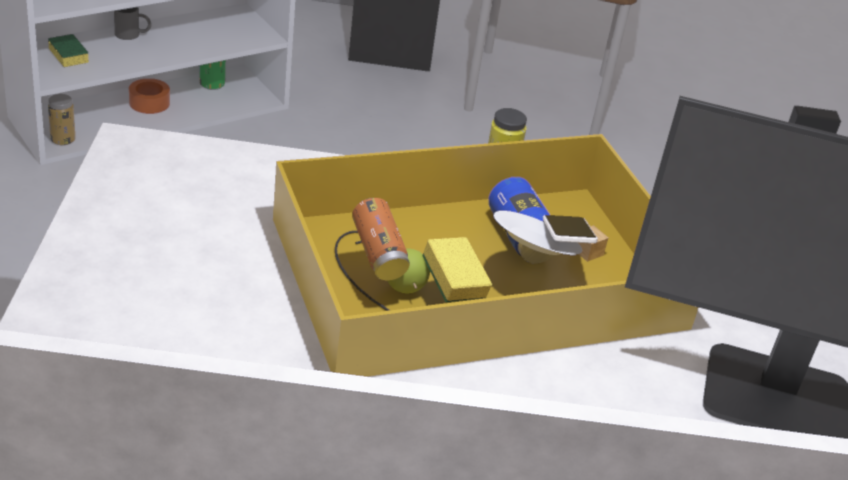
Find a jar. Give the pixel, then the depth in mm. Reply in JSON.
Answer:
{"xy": [381, 239], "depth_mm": 1856}

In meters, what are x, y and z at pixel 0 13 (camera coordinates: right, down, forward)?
(-1.076, -0.575, 3.067)

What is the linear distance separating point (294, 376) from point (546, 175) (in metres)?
1.125

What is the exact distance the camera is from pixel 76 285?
186.2cm

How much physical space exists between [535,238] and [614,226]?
0.268m

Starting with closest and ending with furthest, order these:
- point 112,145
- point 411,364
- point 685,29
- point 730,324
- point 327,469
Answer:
point 327,469
point 411,364
point 730,324
point 112,145
point 685,29

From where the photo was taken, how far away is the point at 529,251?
6.600ft

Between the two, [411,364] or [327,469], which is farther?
[411,364]

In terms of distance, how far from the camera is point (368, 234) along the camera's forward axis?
6.140 ft

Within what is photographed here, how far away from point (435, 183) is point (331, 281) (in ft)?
0.965

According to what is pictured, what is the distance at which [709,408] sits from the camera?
180.2cm

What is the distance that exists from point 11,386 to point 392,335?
68.0cm

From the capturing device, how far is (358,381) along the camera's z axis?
3.771 feet

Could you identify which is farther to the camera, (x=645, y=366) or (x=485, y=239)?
(x=485, y=239)

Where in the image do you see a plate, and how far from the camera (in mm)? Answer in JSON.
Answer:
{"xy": [534, 234], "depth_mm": 1962}

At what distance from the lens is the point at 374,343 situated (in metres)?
1.742

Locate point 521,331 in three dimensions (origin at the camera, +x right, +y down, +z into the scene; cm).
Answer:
(14.8, 13.9, 182.8)

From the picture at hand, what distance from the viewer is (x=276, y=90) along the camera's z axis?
349.0 cm

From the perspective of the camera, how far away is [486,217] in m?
2.131
